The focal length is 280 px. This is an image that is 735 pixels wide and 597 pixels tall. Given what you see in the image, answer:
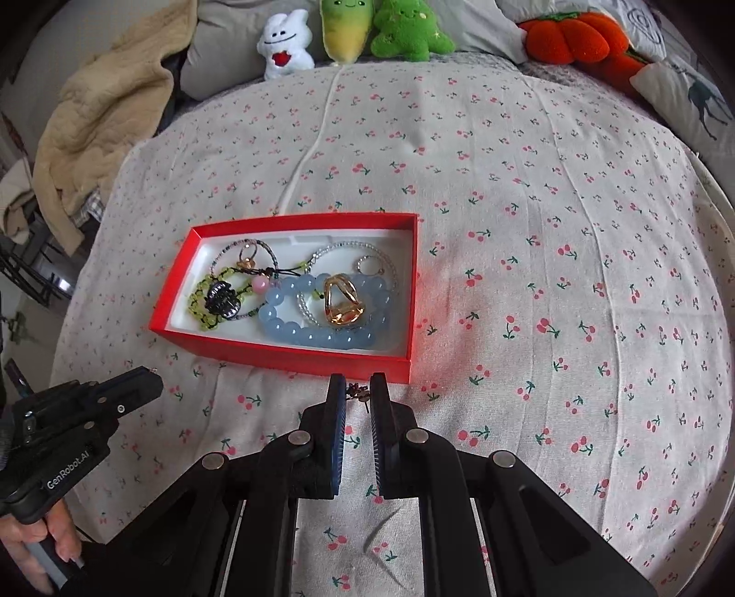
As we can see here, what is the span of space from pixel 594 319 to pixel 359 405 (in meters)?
0.185

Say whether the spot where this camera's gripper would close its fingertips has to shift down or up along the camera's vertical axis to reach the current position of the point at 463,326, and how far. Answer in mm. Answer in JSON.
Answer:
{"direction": "up", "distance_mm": 26}

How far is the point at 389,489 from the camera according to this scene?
2.68 inches

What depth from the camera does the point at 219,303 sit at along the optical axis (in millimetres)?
172

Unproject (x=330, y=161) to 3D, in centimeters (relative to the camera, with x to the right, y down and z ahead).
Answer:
(-3.2, -16.1, 27.3)

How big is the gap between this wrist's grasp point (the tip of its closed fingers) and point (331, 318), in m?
0.047

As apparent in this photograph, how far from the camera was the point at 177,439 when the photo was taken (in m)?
0.180

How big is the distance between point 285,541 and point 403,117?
37.6cm

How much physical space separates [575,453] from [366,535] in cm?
14.2

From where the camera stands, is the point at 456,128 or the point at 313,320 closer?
the point at 313,320

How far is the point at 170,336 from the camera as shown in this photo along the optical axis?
0.170 metres

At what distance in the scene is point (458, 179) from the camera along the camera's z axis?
22.9 cm

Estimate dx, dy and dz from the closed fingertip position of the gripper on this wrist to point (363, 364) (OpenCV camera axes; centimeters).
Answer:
(0.1, -0.9, 1.6)

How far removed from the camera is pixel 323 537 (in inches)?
5.29

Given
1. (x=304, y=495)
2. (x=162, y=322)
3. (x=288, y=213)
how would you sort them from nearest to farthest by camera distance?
(x=304, y=495) < (x=162, y=322) < (x=288, y=213)

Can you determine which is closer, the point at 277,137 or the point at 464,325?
the point at 464,325

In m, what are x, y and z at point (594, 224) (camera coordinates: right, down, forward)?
(0.220, -0.081, 0.188)

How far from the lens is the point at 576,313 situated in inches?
6.47

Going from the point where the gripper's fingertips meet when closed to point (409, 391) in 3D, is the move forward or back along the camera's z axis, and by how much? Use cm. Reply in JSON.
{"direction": "forward", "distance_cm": 4.6}

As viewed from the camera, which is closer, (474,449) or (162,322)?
(474,449)

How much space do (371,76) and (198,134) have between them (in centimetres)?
31.8

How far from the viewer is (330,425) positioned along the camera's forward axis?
84mm

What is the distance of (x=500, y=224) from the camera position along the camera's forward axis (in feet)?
0.686

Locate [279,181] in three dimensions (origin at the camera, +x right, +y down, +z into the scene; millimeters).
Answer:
(-90, -144, 282)

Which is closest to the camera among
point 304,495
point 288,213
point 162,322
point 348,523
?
point 304,495

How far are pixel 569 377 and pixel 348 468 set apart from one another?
157mm

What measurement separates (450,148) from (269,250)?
8.76 inches
